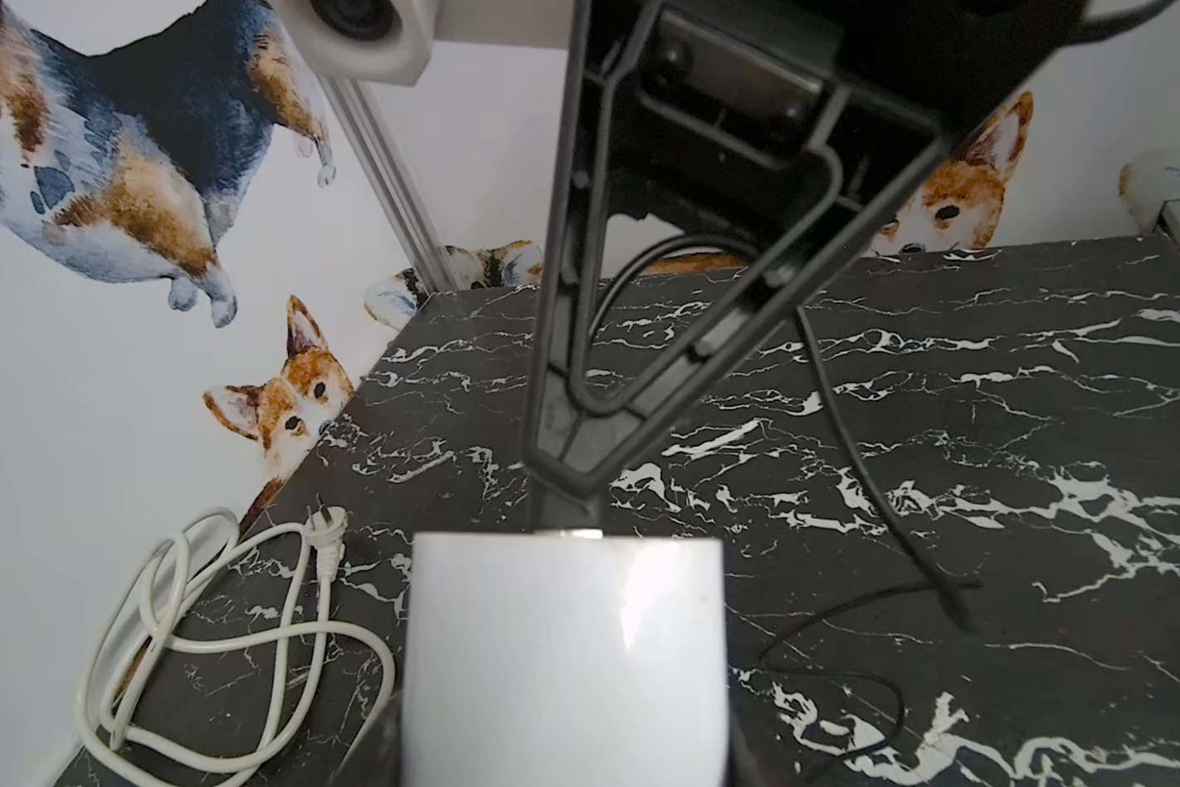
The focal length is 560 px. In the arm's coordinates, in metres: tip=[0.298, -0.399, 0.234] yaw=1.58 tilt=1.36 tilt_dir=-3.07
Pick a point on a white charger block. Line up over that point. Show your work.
White charger block: pixel (564, 689)
Going straight down, the gripper lands at: (568, 727)
Gap right in the image ≈ 0.008 m
Gap up in the image ≈ -0.008 m (as if seen from straight overhead; perspective puts the point's pixel above the landing spot)
Image right, in the arm's axes = (cos(yaw), sin(yaw)) = (cos(1.58), sin(1.58)) = (-0.009, 1.000)
Image up, in the arm's axes = (-sin(yaw), cos(yaw)) = (-1.000, -0.009)
Move = gap right × image right + gap up × image up = 0.008 × (-0.009, 1.000) + (-0.008) × (-1.000, -0.009) = (0.008, 0.008) m
Target = tip + move = (0.298, -0.399) + (0.008, 0.008) = (0.306, -0.391) m
Length of the move = √(0.008² + 0.008²) = 0.011 m
Already lined up (within 0.02 m)? 0.011 < 0.02, so yes
